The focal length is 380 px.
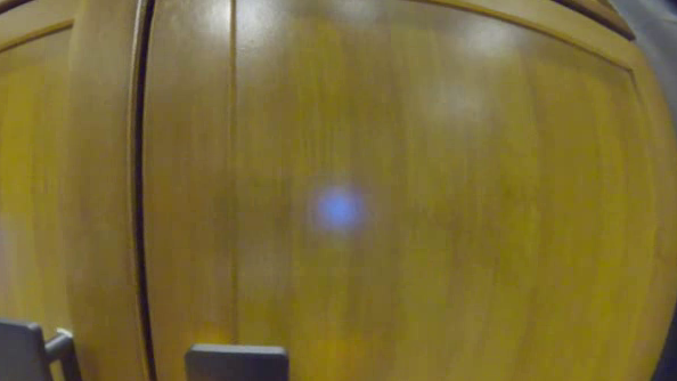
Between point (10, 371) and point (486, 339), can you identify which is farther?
point (486, 339)

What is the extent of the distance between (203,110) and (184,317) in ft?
0.289

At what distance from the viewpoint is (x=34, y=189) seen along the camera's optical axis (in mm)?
112

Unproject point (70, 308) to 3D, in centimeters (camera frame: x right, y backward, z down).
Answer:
(-10.8, -11.0, 4.9)

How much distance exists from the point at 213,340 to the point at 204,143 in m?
0.083

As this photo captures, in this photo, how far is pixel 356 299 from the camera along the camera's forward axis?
0.126 meters

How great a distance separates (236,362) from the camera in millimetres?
98

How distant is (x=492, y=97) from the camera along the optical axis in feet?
0.455

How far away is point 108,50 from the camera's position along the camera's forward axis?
0.119 meters

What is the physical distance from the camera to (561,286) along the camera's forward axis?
0.455 feet

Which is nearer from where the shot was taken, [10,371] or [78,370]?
[10,371]

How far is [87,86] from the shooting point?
0.385ft

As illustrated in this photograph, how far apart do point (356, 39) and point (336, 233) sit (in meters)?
0.086

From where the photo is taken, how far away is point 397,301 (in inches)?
5.05

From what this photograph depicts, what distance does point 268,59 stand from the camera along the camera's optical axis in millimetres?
127

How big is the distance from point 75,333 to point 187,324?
0.054 m

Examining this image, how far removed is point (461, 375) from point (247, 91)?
0.502 feet

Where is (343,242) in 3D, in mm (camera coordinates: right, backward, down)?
(2, -126, 20)

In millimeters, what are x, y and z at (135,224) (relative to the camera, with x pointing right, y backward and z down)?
(-74, -118, 11)
